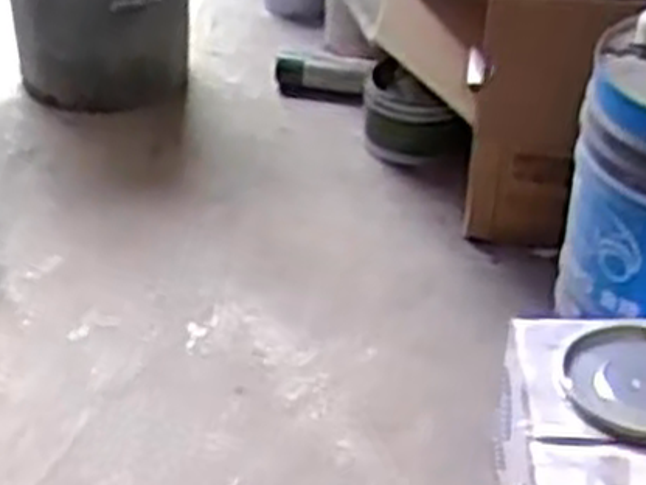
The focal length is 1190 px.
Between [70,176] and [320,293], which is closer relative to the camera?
[320,293]

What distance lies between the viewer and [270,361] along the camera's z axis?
1376 millimetres

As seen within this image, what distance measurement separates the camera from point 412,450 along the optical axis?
125.7 cm

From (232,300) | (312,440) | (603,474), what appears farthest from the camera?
(232,300)

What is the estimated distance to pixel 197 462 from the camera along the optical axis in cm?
120.0

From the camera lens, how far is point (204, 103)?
1.893 metres

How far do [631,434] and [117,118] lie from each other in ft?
3.497

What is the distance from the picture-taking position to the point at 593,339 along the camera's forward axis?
1.148m

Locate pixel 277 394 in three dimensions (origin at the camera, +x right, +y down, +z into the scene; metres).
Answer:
(-0.051, 0.169, 1.322)

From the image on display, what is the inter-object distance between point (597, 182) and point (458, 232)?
45.9 cm

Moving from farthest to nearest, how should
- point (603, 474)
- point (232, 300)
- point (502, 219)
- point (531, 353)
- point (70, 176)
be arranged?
1. point (70, 176)
2. point (502, 219)
3. point (232, 300)
4. point (531, 353)
5. point (603, 474)

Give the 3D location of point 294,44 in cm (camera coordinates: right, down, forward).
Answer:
(-5.3, -35.5, 214.7)

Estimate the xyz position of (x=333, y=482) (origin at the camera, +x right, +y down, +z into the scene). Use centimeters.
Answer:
(1.0, 24.0, 119.0)

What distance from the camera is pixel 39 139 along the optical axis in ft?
6.021

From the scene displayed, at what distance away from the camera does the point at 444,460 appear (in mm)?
1234

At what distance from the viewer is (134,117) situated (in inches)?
72.53

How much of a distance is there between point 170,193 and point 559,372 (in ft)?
2.388

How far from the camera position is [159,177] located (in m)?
1.691

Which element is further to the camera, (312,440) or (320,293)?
(320,293)

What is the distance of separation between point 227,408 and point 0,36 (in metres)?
0.946

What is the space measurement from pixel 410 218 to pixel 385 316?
243 millimetres

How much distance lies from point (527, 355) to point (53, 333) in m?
0.575

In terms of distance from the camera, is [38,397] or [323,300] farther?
[323,300]
